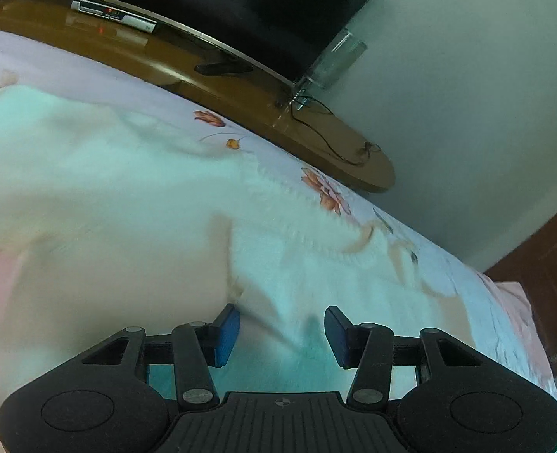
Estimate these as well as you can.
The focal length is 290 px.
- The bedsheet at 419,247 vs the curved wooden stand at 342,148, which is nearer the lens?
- the bedsheet
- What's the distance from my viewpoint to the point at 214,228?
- 165 mm
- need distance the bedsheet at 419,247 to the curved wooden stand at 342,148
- 429 mm
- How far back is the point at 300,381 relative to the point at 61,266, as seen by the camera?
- 36 mm
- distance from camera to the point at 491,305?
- 468 mm
